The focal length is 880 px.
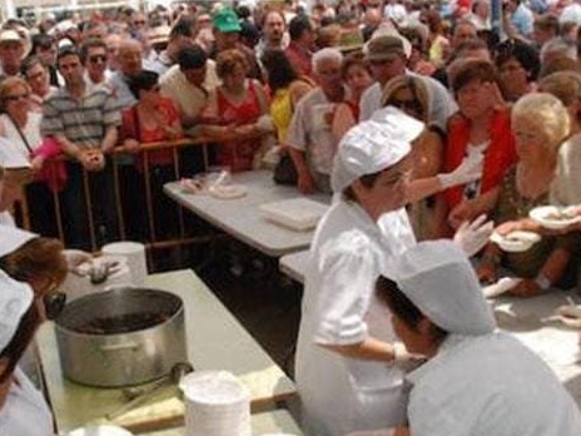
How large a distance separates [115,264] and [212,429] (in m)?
1.45

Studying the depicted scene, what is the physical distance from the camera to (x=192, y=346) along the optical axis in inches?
136

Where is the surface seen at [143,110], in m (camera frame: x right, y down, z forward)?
(-1.05, -0.77, 6.28)

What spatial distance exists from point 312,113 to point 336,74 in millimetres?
308

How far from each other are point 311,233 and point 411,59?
11.6ft

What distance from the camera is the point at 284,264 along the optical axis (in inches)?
170

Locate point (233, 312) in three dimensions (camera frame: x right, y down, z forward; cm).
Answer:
(-41, 68, 636)

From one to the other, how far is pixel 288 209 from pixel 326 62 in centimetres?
113

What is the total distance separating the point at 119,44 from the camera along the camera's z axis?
7.00 metres

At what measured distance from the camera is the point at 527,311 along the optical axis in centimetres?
363

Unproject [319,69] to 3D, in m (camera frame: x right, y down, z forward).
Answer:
(0.19, -0.97, 5.76)

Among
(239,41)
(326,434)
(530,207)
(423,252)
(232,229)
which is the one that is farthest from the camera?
(239,41)

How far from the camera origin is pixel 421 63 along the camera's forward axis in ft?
25.7

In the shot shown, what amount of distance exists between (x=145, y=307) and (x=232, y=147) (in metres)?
3.38

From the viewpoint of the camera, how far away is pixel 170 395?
2.98 metres

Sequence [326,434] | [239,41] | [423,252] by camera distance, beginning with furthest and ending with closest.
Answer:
[239,41], [326,434], [423,252]

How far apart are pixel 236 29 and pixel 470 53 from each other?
9.22 ft

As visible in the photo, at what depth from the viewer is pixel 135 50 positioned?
668 centimetres

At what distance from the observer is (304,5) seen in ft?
55.4

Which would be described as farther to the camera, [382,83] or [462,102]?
[382,83]

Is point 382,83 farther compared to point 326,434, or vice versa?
point 382,83

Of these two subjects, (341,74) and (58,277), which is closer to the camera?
(58,277)

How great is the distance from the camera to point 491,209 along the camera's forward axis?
417 cm
